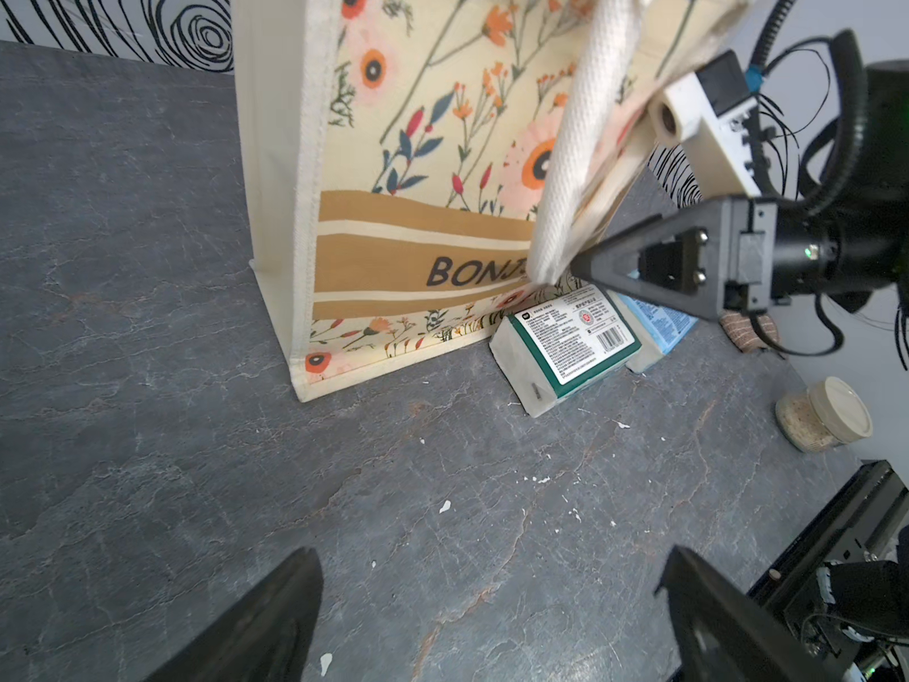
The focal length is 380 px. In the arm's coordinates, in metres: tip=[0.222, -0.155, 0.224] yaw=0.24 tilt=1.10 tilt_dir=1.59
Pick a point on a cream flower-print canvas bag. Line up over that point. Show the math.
Cream flower-print canvas bag: pixel (406, 105)
Where the gripper would land: (369, 595)
Error right in the picture ≈ -0.044 m, after correcting for the viewing angle (in raw pixels, the point is right of the landing spot)
Error up in the picture ≈ 0.153 m
Picture right, in the arm's axes = (cos(yaw), sin(yaw)) = (cos(0.24), sin(0.24)) = (0.971, 0.238)
Picture up, in the arm's axes = (-sin(yaw), cos(yaw)) = (-0.238, 0.971)
Move = error right × picture right + error up × picture up = -0.044 × (0.971, 0.238) + 0.153 × (-0.238, 0.971) = (-0.079, 0.138) m
Goal = tip + move = (0.222, -0.155) + (-0.079, 0.138) = (0.143, -0.017) m
Length of the move = √((-0.079)² + 0.138²) = 0.159 m
Lined up before moving (within 0.02 m)? 0.159 ≥ 0.02, so no
